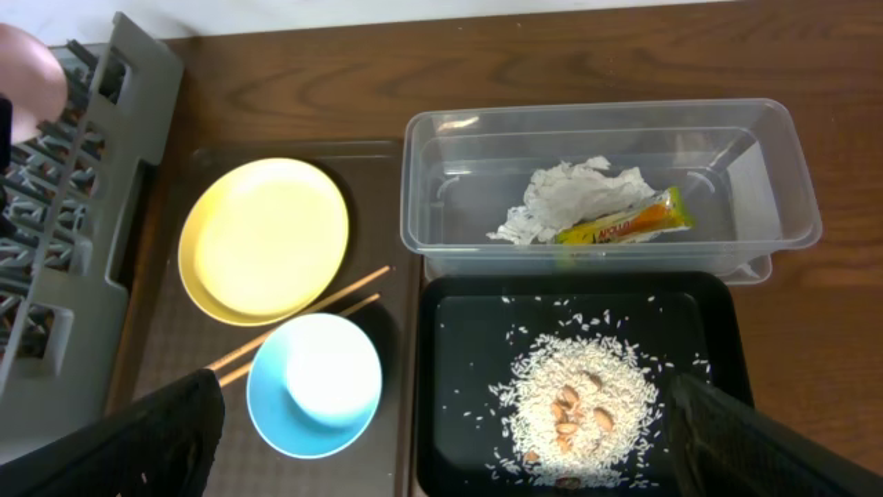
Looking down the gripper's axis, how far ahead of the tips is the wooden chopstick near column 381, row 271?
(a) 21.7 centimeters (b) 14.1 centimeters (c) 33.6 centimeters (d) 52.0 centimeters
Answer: (c) 33.6 centimeters
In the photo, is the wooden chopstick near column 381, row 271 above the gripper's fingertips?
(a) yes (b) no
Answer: (a) yes
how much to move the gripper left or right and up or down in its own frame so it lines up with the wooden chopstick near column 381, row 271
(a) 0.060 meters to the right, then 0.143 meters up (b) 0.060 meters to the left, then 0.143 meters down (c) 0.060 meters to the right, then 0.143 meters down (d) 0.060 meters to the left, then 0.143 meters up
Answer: (b) 0.060 meters to the left, then 0.143 meters down
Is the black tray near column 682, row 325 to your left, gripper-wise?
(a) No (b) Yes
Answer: (a) No
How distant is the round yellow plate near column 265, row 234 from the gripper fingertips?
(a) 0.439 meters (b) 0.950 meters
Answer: (a) 0.439 meters
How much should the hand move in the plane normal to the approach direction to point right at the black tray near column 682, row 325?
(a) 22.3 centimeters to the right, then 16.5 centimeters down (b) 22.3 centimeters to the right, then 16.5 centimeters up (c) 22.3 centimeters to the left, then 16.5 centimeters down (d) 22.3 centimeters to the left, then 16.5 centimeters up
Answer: (a) 22.3 centimeters to the right, then 16.5 centimeters down
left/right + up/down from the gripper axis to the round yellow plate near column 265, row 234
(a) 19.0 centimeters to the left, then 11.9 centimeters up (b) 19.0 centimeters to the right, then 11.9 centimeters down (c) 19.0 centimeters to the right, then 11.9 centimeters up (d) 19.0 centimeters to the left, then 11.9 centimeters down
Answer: (d) 19.0 centimeters to the left, then 11.9 centimeters down
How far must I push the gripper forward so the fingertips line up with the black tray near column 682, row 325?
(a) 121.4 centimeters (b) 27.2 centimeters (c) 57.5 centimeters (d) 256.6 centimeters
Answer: (b) 27.2 centimeters
